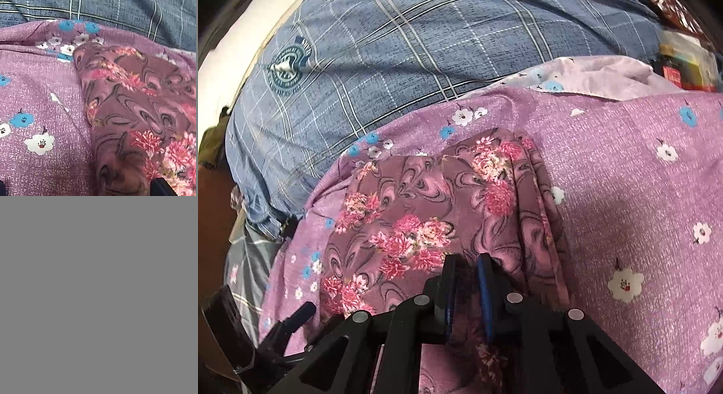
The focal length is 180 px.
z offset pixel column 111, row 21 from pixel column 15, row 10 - 0.058 m
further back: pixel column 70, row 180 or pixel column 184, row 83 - pixel column 184, row 83
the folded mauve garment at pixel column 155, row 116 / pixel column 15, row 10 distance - 0.260 m
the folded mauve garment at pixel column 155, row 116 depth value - 0.132 m
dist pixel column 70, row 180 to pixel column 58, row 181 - 0.010 m
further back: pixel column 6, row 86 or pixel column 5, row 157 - pixel column 6, row 86
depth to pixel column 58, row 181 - 0.118 m
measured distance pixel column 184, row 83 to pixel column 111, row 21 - 0.172 m
